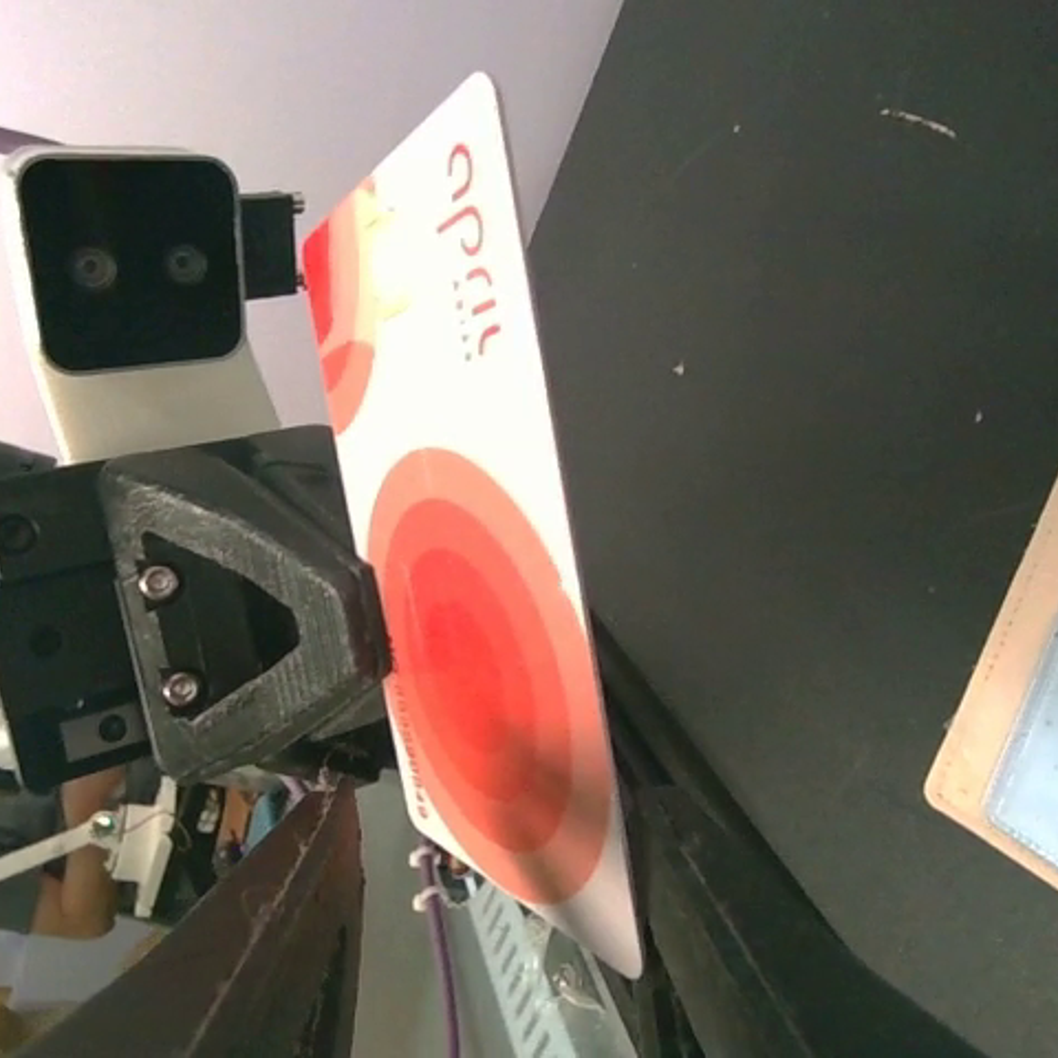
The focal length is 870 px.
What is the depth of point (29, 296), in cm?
16.9
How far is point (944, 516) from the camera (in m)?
0.240
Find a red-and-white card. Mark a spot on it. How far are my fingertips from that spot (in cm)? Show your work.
Where the fingertips would meet: pixel (494, 832), depth ~ 9.6 cm
Red-and-white card: pixel (417, 265), depth ~ 9.0 cm
Forward = object depth - fingertip depth = 9.0 - 9.6 = -0.6 cm
Right of the fingertips ~ -0.8 cm
Down from the fingertips ~ -6.1 cm
Total distance = sqrt(forward**2 + right**2 + down**2) = sqrt((-0.6)**2 + (-0.8)**2 + (-6.1)**2) = 6.2 cm
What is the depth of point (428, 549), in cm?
10.2
